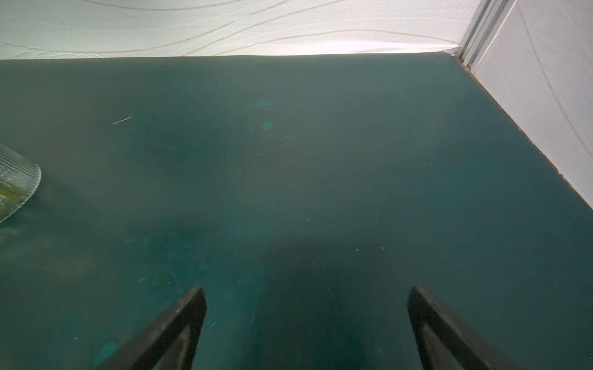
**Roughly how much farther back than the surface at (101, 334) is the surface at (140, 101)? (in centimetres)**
15 centimeters.

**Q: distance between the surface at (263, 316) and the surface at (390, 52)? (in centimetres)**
42 centimeters.

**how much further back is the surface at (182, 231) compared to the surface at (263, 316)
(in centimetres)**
4 centimeters.

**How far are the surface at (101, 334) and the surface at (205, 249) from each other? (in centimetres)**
8 centimeters.

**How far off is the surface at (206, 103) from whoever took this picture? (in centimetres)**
29 centimeters.

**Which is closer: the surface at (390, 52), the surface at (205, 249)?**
The surface at (205, 249).

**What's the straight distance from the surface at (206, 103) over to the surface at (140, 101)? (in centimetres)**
10 centimeters.

